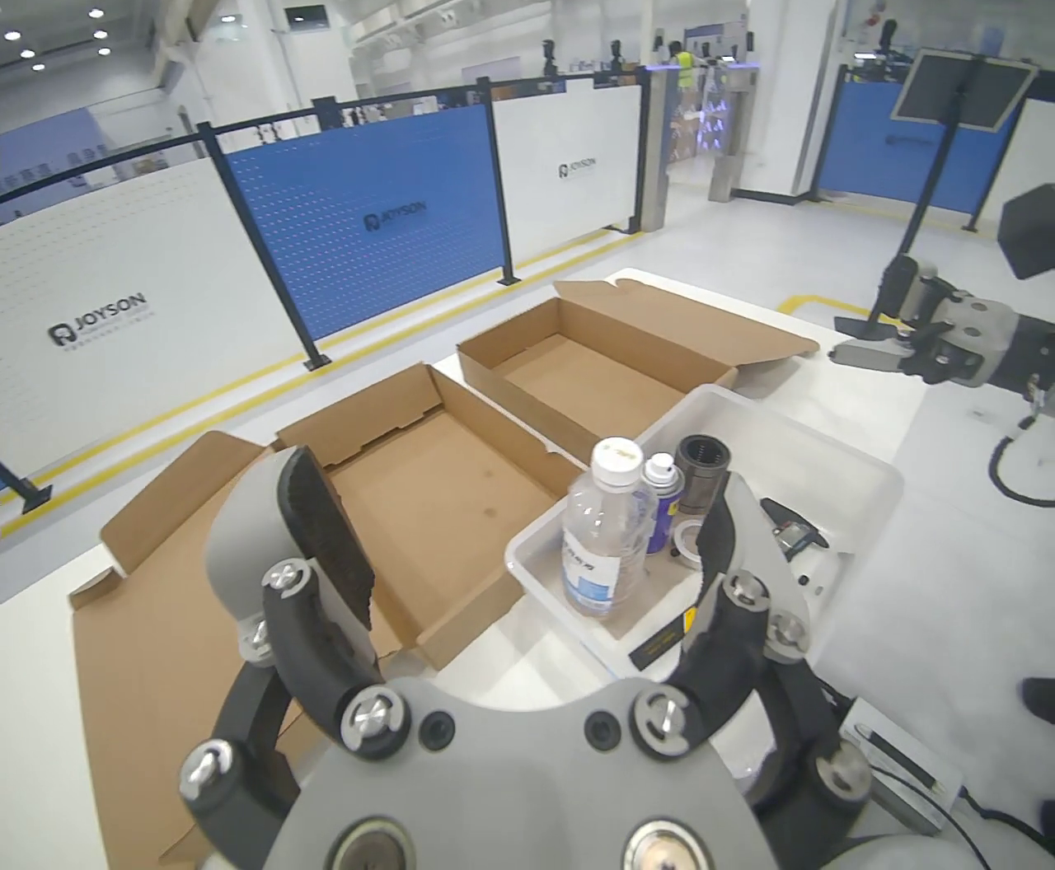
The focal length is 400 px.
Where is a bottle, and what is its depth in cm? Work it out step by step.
Pixel: (602, 536)
Edge pixels: (562, 515), (649, 538)
Size in pixels = √((649 - 562)² + (538 - 515)²) = 90 px
True size ≈ 6.1 cm
Depth = focal length · true size / size in pixels = 400 · 6.1 / 90 = 27.1 cm
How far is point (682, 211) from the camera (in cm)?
362.2
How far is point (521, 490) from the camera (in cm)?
45.8
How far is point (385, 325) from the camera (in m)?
2.508
